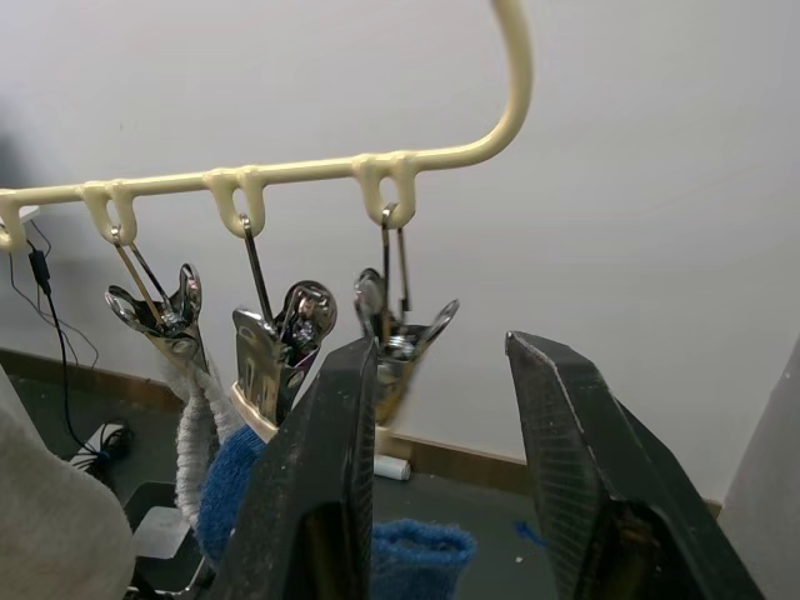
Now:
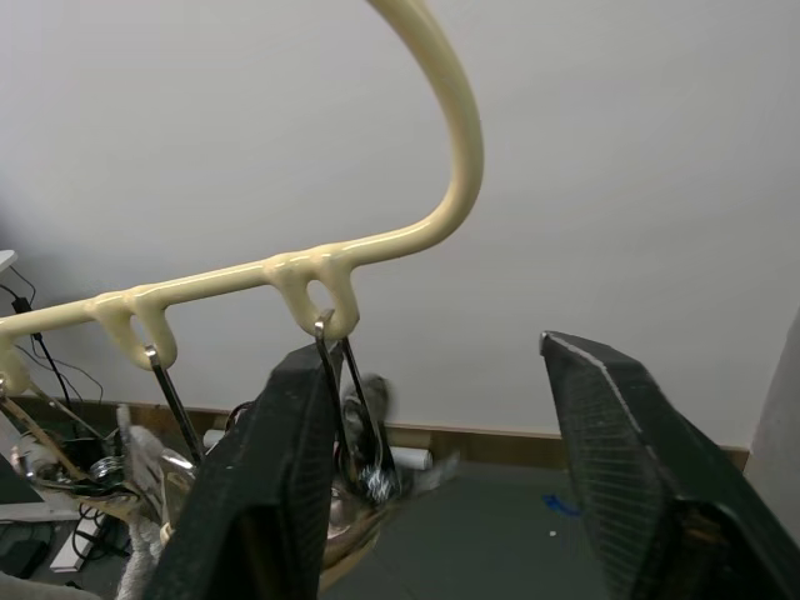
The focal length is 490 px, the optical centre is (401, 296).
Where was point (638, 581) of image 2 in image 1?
on the gripper
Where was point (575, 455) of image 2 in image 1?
on the gripper
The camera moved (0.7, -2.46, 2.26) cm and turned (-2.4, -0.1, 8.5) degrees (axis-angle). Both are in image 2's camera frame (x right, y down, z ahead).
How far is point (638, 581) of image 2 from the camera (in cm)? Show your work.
Same point in image 1: it moves with the camera, so can't triangulate
Estimated depth ≈ 6.7 cm
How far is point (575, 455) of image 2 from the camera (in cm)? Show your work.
Same point in image 1: it moves with the camera, so can't triangulate
Estimated depth ≈ 8.6 cm
